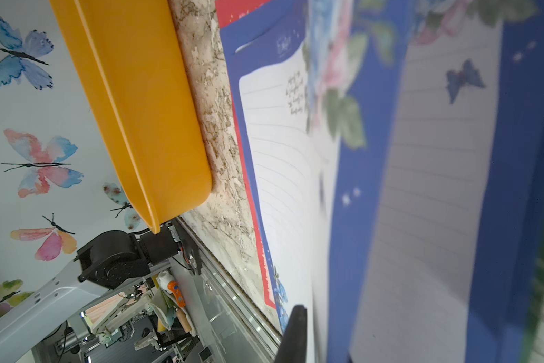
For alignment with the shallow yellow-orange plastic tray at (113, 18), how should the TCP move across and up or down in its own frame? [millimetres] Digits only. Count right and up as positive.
-151, 117

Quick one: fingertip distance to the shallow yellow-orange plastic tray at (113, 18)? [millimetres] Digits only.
244

